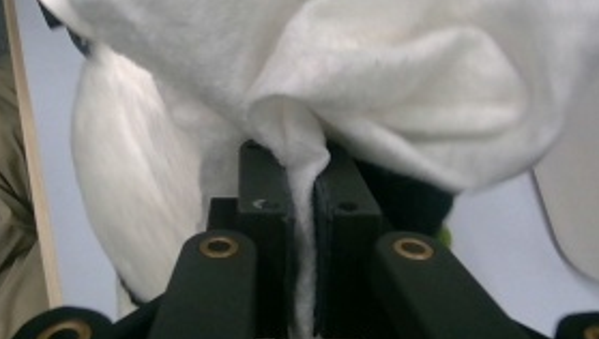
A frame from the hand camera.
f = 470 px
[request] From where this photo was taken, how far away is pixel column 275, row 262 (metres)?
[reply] 0.079 metres
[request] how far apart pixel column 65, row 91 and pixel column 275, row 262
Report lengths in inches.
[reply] 11.9 inches
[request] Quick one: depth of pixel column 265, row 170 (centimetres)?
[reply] 9.1 centimetres
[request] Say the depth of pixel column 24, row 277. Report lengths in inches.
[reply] 15.4 inches
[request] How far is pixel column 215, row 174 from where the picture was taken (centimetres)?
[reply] 10.6 centimetres
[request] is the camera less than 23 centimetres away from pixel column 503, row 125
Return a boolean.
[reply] true
